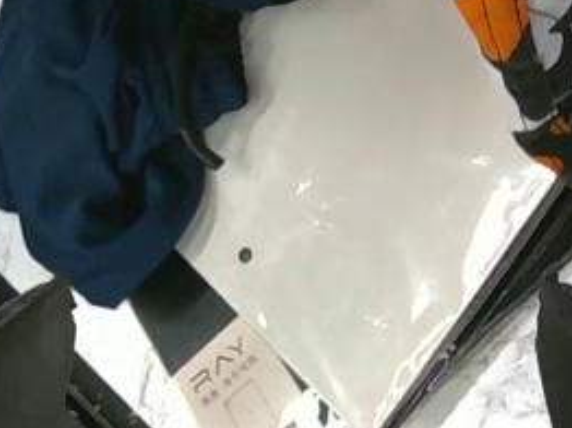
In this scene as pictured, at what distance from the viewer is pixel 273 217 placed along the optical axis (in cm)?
42.6

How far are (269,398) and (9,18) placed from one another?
1.149ft

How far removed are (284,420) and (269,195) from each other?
0.365 ft

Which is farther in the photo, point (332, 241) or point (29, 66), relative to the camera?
point (29, 66)

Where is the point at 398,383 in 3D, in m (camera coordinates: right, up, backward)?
(0.050, -0.074, -0.377)

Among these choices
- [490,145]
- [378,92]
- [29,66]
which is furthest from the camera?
[29,66]

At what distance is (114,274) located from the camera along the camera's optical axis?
44.7 centimetres

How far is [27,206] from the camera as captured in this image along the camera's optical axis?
0.464 metres

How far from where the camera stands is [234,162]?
44.4 centimetres

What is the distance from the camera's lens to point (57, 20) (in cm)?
43.6

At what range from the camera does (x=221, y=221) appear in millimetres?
444

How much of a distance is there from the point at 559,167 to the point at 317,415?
0.726 feet

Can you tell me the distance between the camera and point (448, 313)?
366 millimetres

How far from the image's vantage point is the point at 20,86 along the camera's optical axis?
493 mm

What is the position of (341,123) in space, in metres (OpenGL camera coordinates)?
(0.027, 0.044, -0.410)

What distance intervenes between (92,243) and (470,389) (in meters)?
0.201

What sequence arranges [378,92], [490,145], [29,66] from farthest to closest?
[29,66]
[378,92]
[490,145]

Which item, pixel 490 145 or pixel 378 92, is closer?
pixel 490 145

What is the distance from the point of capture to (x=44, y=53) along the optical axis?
1.520 feet

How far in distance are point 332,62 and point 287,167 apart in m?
0.056

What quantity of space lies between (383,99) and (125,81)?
0.129 m

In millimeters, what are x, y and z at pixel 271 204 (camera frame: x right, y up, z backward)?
(-7, 5, -427)
